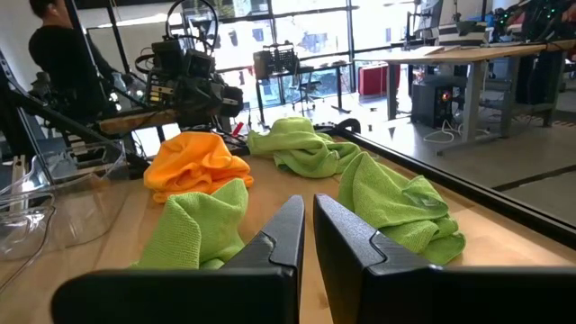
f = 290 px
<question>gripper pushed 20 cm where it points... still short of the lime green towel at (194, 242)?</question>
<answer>no</answer>
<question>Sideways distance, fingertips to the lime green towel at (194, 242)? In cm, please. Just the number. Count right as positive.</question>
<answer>-8.7</answer>
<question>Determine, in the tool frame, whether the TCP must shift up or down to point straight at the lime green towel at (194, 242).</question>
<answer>down</answer>
